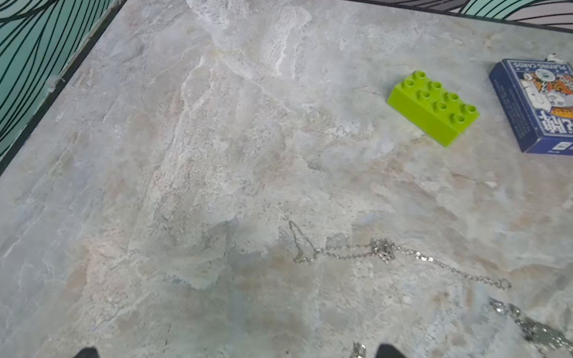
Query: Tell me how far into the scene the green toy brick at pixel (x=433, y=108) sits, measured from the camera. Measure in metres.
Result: The depth is 0.28 metres.
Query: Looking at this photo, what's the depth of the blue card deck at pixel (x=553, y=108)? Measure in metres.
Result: Maybe 0.29 metres.
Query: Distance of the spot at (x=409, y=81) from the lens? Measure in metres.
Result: I'd say 0.29 metres.
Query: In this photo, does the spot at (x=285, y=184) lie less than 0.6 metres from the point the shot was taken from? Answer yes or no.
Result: Yes
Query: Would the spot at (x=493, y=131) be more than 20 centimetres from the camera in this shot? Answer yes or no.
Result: Yes
